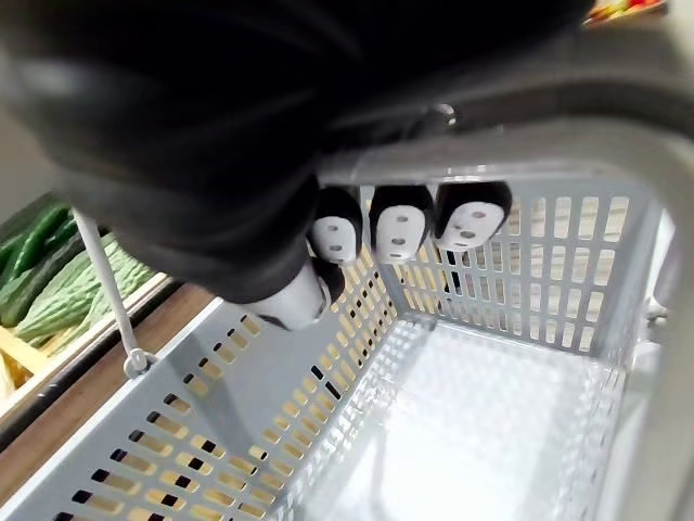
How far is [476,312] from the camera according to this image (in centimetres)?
32.3

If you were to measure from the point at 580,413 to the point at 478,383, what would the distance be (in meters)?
0.08

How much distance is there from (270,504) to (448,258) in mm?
269

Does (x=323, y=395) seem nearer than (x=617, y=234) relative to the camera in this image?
No

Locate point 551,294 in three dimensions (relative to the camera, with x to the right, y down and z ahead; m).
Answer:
(0.167, 0.017, 0.256)

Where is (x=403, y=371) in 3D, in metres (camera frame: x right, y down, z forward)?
(0.067, 0.101, 0.336)

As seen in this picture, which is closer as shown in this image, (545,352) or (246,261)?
(246,261)

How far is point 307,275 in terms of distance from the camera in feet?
0.30

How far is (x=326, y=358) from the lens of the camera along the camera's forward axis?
0.32m

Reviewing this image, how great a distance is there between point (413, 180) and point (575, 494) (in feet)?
0.94

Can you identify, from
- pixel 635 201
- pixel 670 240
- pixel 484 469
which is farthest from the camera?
pixel 484 469

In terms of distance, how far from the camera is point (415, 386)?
0.33 m

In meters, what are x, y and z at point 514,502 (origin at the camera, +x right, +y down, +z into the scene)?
(0.131, 0.169, 0.241)

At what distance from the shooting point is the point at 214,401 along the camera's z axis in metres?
0.23

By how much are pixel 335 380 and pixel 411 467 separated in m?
0.10

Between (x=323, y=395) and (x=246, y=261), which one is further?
(x=323, y=395)

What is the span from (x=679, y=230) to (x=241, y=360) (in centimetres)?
24.2

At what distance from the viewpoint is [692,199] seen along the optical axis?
0.04m

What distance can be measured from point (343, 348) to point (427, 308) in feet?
0.35

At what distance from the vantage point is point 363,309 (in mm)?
344

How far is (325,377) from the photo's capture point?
0.32 m

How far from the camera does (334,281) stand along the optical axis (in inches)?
4.77

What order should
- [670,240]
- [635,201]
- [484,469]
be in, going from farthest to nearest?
[484,469] > [635,201] > [670,240]
